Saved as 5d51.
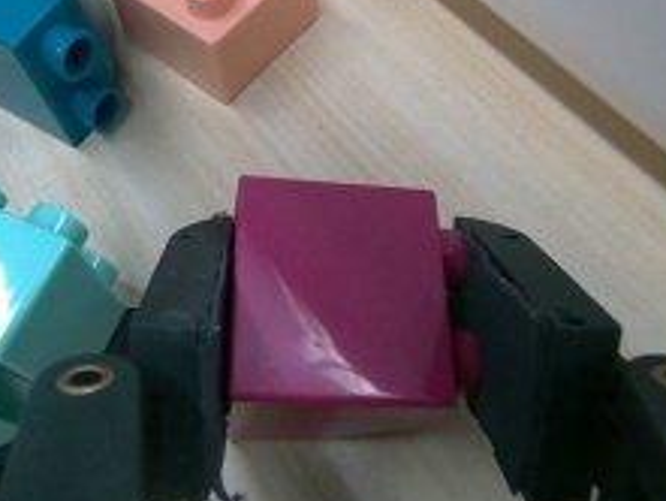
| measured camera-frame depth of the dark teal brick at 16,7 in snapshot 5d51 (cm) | 10.8 |
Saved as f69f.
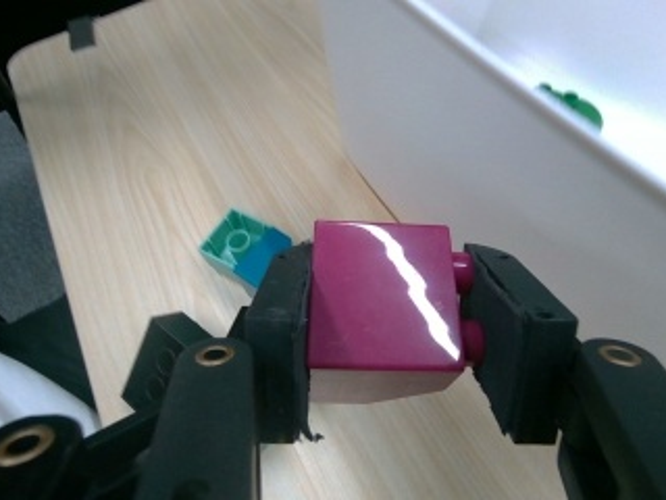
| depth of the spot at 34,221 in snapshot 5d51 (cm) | 9.5 |
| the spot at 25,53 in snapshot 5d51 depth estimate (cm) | 10.8 |
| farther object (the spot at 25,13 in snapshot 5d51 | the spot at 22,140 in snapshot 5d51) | spot at 22,140 in snapshot 5d51 |
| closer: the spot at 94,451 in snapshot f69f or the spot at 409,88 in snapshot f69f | spot at 94,451 in snapshot f69f |
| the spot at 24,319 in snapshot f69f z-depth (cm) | 36.6 |
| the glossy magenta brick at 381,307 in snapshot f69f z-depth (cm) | 8.7 |
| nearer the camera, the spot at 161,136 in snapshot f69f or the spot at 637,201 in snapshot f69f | spot at 637,201 in snapshot f69f |
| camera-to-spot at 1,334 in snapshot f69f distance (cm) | 36.5 |
